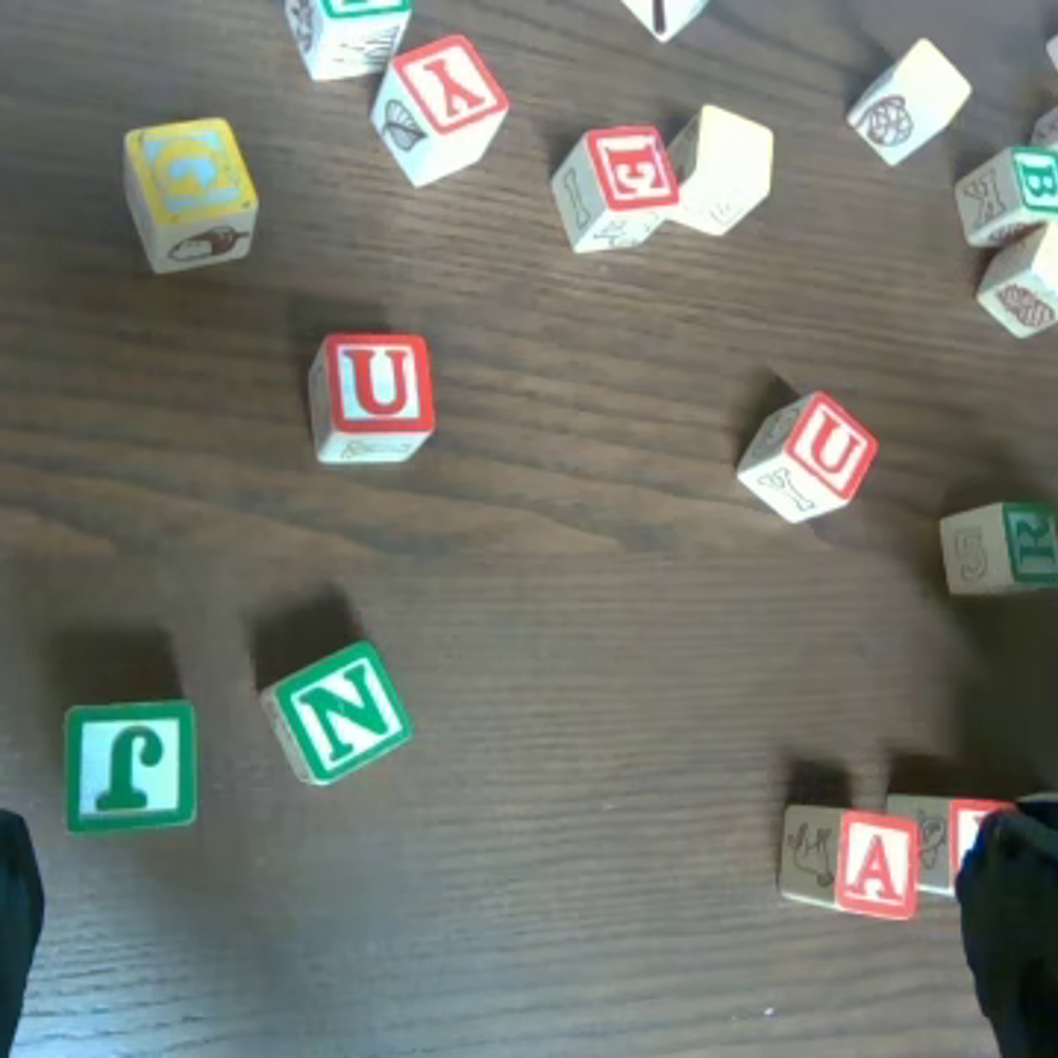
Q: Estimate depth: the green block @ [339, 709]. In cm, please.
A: 25.2 cm
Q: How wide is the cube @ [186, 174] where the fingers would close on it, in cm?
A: 3.5 cm
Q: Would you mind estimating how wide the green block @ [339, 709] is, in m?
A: 0.031 m
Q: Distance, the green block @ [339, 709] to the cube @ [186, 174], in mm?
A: 156 mm
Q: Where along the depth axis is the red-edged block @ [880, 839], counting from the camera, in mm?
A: 300 mm
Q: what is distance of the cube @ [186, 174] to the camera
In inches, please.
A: 10.6 in
